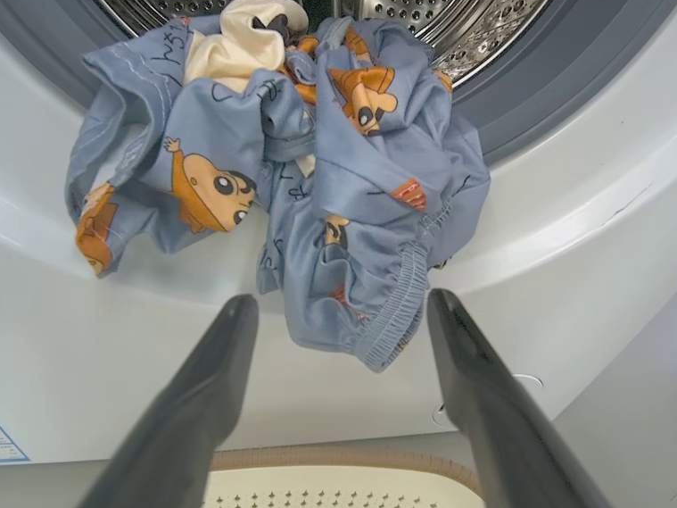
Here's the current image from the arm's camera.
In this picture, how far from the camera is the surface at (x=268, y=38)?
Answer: 18.2 cm.
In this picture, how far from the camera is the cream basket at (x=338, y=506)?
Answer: 32.9 cm.
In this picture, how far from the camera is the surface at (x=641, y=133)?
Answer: 23.5 cm.
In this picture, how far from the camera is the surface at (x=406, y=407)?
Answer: 39.3 cm.
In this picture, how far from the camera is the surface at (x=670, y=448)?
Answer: 48.0 cm.
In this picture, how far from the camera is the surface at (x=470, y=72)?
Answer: 26.9 cm.
